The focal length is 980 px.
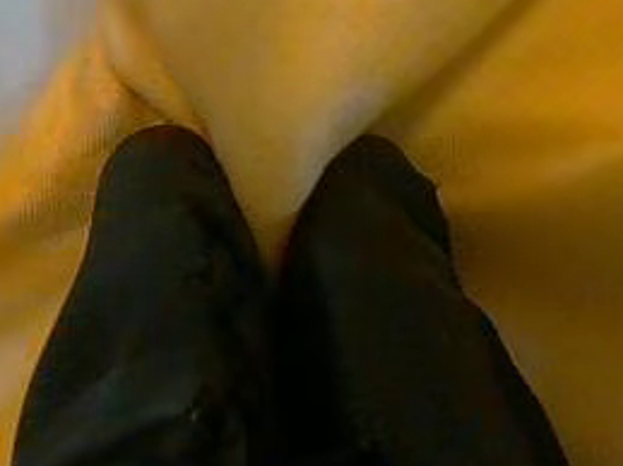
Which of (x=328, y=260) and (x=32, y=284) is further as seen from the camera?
(x=32, y=284)

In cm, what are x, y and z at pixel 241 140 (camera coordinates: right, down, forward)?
(-0.6, -0.7, 8.0)

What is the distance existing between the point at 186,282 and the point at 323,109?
0.020m

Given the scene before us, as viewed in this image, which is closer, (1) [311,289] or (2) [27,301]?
(1) [311,289]

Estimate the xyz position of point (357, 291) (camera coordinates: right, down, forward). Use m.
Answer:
(0.003, 0.004, 0.070)

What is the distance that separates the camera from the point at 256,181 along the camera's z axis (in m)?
0.080

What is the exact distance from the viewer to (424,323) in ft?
0.226

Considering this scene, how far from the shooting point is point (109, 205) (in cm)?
7.7

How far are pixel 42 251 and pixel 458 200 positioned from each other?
46 mm

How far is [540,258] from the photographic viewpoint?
0.308 ft

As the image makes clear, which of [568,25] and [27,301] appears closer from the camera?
[568,25]

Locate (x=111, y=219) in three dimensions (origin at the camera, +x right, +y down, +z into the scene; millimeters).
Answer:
(-15, -1, 74)

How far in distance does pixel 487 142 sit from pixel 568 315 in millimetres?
19

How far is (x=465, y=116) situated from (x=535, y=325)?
0.072ft

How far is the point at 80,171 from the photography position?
0.097 m

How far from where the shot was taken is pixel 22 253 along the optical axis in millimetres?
108

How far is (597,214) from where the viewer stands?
0.297 feet

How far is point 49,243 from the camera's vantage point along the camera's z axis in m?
0.106

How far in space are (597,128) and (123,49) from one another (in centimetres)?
4.1

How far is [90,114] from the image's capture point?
92 mm
